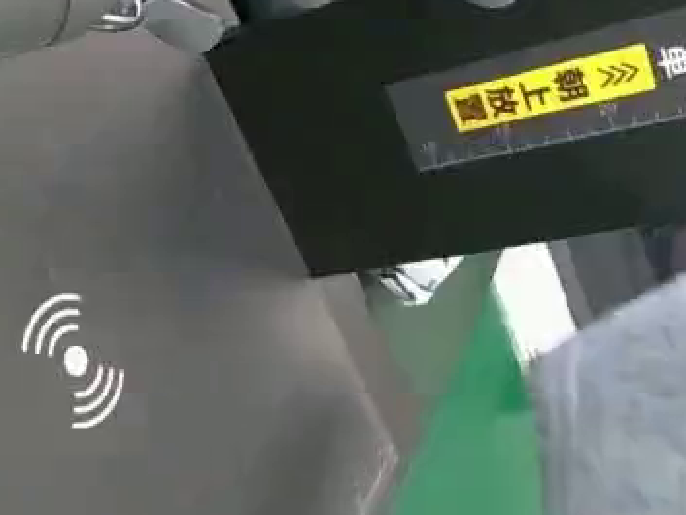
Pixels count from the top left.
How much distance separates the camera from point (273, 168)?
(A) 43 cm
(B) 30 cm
A
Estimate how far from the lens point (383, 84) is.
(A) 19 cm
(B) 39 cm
B
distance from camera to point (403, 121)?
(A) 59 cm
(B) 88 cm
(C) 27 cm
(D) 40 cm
D
